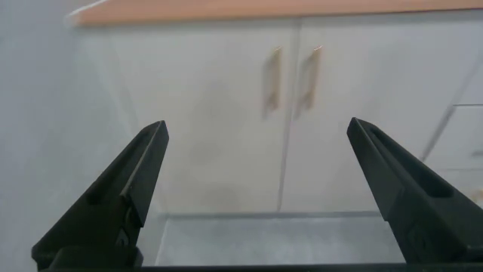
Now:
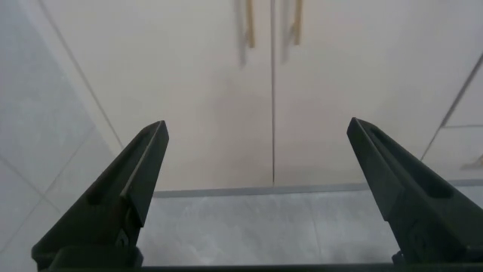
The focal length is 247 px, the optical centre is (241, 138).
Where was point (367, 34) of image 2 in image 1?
[360, 102]
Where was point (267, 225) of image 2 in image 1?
[271, 246]
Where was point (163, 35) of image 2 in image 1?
[205, 96]
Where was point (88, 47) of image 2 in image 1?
[143, 101]
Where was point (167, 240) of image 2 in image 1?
[183, 259]
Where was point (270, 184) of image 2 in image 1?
[275, 210]
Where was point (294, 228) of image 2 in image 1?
[295, 249]
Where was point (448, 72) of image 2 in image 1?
[419, 130]
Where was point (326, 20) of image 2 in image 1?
[331, 92]
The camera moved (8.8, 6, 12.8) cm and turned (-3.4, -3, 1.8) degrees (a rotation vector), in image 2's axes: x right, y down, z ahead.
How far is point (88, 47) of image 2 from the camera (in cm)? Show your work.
Same point in image 1: (143, 101)
Lens distortion: small
With the camera's turn undone = (143, 101) rotated by (3.4, 3, -1.8) degrees = (155, 90)
Parallax in x = 155 - 88 = 67 px
Pixels from centre = 155 - 241 = -86 px
Depth = (focal length · move right - pixels from centre · move ahead) / parallax = (247 · 8.8 - (-86) · 12.8) / 67 = (2173.6 - (-1100.8)) / 67 = 3274.4 / 67 = 48.9 cm
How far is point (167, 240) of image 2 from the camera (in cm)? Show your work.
Same point in image 1: (183, 259)
Lens distortion: small
With the camera's turn undone = (183, 259) rotated by (3.4, 3, -1.8) degrees = (201, 242)
Parallax in x = 201 - 167 = 34 px
Pixels from centre = 201 - 241 = -40 px
Depth = (focal length · move right - pixels from centre · move ahead) / parallax = (247 · 8.8 - (-40) · 12.8) / 34 = (2173.6 - (-512)) / 34 = 2685.6 / 34 = 79.0 cm
